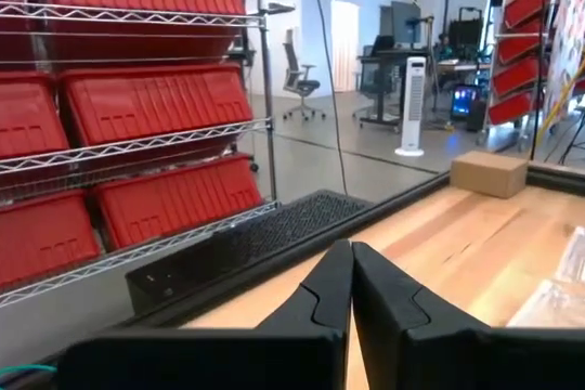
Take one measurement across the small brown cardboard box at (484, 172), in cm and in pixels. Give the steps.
Physical size ≈ 13.1 cm
Edge pixels: (452, 167), (525, 180)
Size in pixels = sqrt((525 - 452)^2 + (180 - 167)^2) = 74 px
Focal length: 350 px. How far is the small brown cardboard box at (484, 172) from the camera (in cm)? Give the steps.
Depth = focal length * physical size / size in pixels = 350 * 13.1 / 74 = 62.0 cm
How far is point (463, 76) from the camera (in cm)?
484.9
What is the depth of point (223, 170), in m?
1.329
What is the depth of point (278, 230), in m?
0.831
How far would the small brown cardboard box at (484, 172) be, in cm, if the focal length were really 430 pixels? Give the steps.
Depth = focal length * physical size / size in pixels = 430 * 13.1 / 74 = 76.1 cm
